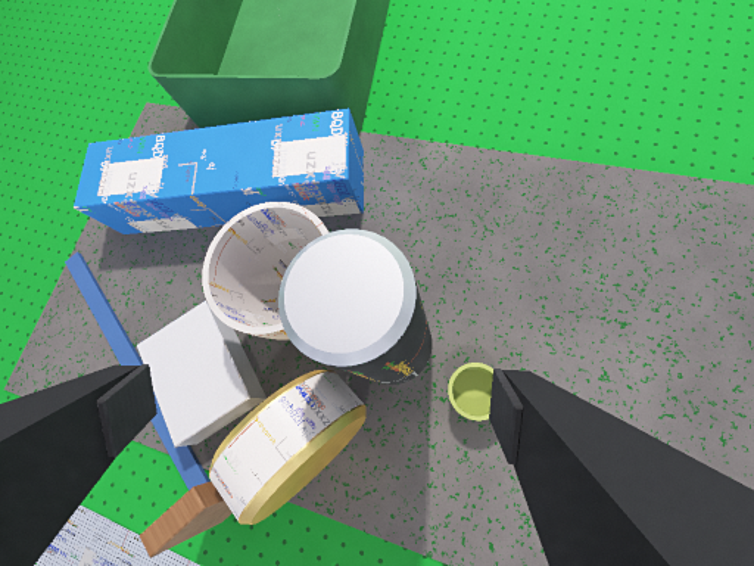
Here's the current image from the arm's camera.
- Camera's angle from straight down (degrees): 20 degrees
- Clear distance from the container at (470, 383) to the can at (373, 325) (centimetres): 1.8 cm
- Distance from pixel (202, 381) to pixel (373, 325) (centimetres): 17.2 cm
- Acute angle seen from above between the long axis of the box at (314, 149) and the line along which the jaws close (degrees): 1 degree
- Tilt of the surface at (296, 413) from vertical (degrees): 59 degrees
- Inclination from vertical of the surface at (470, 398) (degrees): 90 degrees
